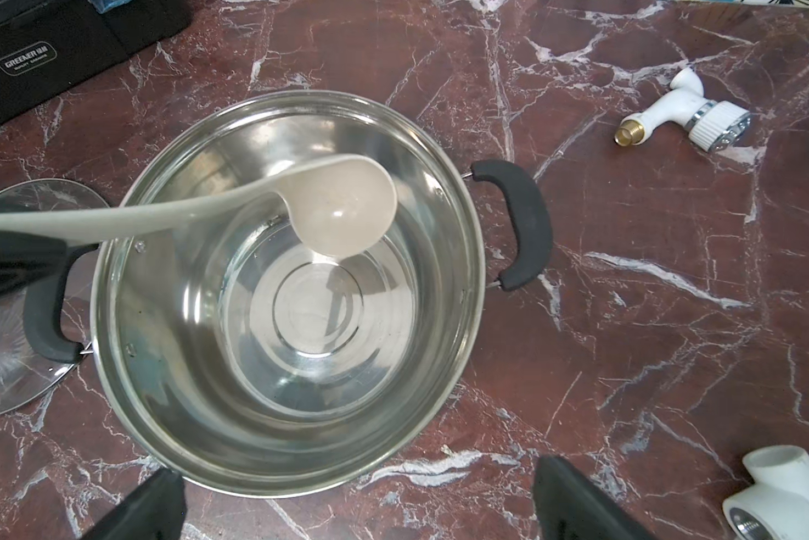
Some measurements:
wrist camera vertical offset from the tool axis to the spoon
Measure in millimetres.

Move 9 mm up.

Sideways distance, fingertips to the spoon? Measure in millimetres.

Probably 16 mm to the left.

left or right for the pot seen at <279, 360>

That's left.

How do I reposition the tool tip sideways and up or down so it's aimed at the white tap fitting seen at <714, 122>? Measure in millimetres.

The move is 327 mm to the right and 45 mm up.

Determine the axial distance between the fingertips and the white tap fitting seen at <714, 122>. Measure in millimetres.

The white tap fitting seen at <714, 122> is 298 mm ahead.

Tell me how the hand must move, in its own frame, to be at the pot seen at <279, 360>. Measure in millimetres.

In the gripper's frame, the offset from the fingertips to the pot seen at <279, 360> is 72 mm to the left, 137 mm down and 204 mm forward.

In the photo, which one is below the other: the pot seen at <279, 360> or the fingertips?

The fingertips appear below the pot seen at <279, 360> in the photo.

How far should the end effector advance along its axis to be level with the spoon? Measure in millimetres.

Approx. 213 mm.

